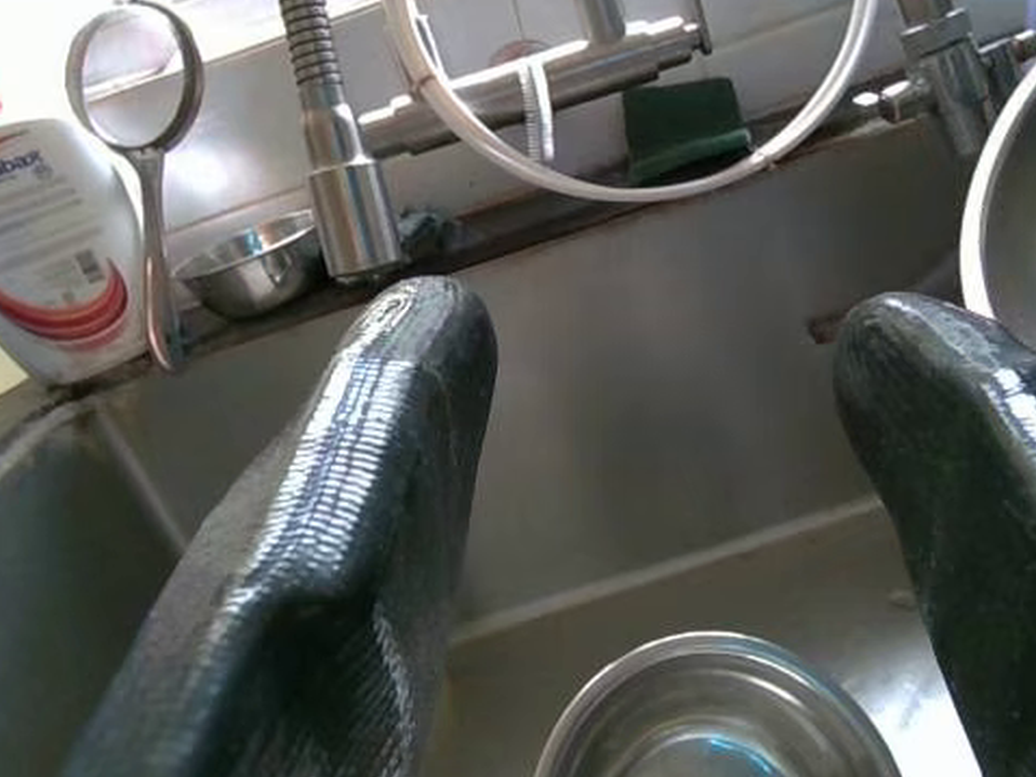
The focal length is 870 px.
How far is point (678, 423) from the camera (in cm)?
48.9
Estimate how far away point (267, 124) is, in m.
0.473
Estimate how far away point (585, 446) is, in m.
0.487
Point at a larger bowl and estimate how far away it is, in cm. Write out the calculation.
Location: (706, 717)
Edge pixels: (563, 712), (866, 712)
Span in the image = 866 - 563 = 303 px
Real span ≈ 12.5 cm
Depth = focal length × real span / span in the image = 870 × 12.5 / 303 = 35.9 cm
